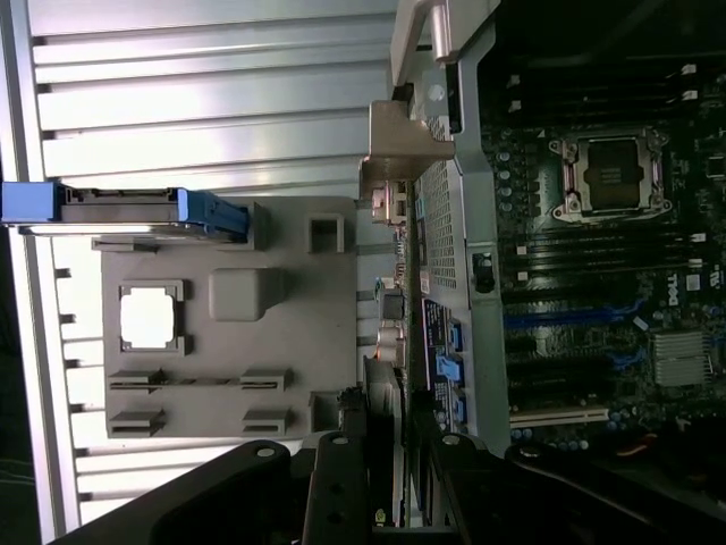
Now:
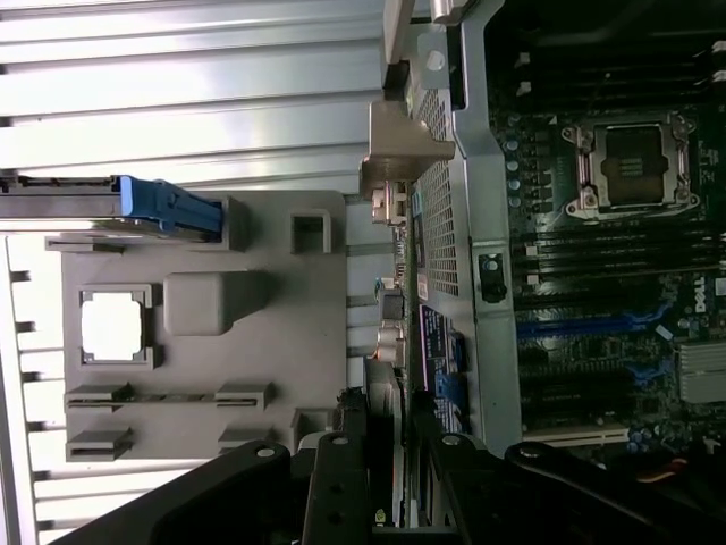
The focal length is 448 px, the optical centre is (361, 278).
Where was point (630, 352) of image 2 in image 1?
[610, 341]
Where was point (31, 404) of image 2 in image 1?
[72, 388]
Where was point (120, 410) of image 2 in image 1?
[155, 392]
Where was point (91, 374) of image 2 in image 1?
[128, 360]
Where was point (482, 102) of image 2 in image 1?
[476, 126]
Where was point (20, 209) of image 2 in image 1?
[92, 215]
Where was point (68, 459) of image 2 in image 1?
[110, 435]
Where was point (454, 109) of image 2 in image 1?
[452, 132]
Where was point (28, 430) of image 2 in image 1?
[70, 412]
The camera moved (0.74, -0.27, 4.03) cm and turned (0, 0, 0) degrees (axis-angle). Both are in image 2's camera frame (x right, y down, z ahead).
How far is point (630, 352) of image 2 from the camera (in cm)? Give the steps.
Same point in image 1: (610, 341)
Lens distortion: small
Corrected for the turn = (610, 341) rotated by (0, 0, 0) degrees = (610, 341)
Disparity in x = 610 - 630 = -20 px
Pixels from centre = 610 - 361 = 249 px
Depth = (focal length · move right - pixels from centre · move ahead) / disparity = (448 · 0.74 - 249 · 4.03) / (-20) = (331.52 - 1003.47) / (-20) = -671.95 / (-20) = 33.6 cm
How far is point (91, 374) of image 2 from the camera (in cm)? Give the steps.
Same point in image 1: (128, 360)
Lens distortion: small
Corrected for the turn = (128, 360) rotated by (0, 0, 0) degrees = (128, 360)
Disparity in x = 128 - 91 = 37 px
Pixels from centre = 128 - 361 = -233 px
Depth = (focal length · move right - pixels from centre · move ahead) / disparity = (448 · 0.74 - (-233) · 4.03) / 37 = (331.52 - (-938.99)) / 37 = 1270.51 / 37 = 34.3 cm
